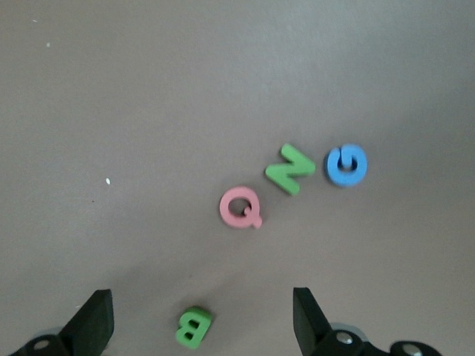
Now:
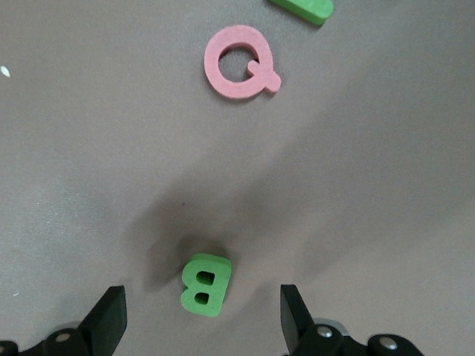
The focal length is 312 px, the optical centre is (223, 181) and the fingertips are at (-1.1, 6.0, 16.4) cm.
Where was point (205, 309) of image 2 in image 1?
[189, 343]
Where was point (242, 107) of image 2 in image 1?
[237, 232]
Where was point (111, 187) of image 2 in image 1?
[147, 261]
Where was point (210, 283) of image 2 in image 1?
[196, 328]
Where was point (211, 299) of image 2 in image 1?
[194, 338]
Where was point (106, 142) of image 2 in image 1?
[151, 236]
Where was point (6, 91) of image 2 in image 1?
[104, 192]
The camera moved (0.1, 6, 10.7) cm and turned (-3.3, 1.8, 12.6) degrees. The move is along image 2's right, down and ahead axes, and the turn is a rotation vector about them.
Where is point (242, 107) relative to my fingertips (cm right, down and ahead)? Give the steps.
In image 1: (237, 232)
Lens distortion: small
Corrected for the turn = (237, 232) rotated by (3.3, -1.8, -12.6) degrees = (236, 211)
Shift in y = 211 - 107 = 104 px
Pixels from centre = 211 - 181 = 30 px
Depth = (focal length · move down - pixels from centre · move ahead) / shift = (312 · 6 - 30 · 10.7) / 104 = (1872 - 321) / 104 = 1551 / 104 = 14.9 cm
Right of the camera = (x - centre x) · depth / focal length = (242 - 223) · 14.9 / 312 = 0.9 cm
Down from the camera = (y - centre y) · depth / focal length = (107 - 181) · 14.9 / 312 = -3.5 cm
From the fingertips = (right, down, depth) - fingertips = (0.9, -3.5, 14.9) - (-1.1, 6.0, 16.4) = (2.0, -9.5, -1.5) cm
If I closed now, would that point be between the fingertips? no
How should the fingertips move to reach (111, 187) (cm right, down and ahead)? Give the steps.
In image 1: (147, 261)
Lens distortion: small
Corrected for the turn = (147, 261) rotated by (3.3, -1.8, -12.6) degrees = (155, 258)
Shift in y = 258 - 187 = 71 px
Pixels from centre = 258 - 181 = 77 px
Depth = (focal length · move down - pixels from centre · move ahead) / shift = (312 · 6 - 77 · 10.7) / 71 = (1872 - 823.9) / 71 = 1048.1 / 71 = 14.8 cm
Right of the camera = (x - centre x) · depth / focal length = (111 - 223) · 14.8 / 312 = -5.3 cm
Down from the camera = (y - centre y) · depth / focal length = (187 - 181) · 14.8 / 312 = 0.3 cm
From the fingertips = (right, down, depth) - fingertips = (-5.3, 0.3, 14.8) - (-1.1, 6.0, 16.4) = (-4.2, -5.7, -1.6) cm
If I closed now, would that point be between the fingertips? no
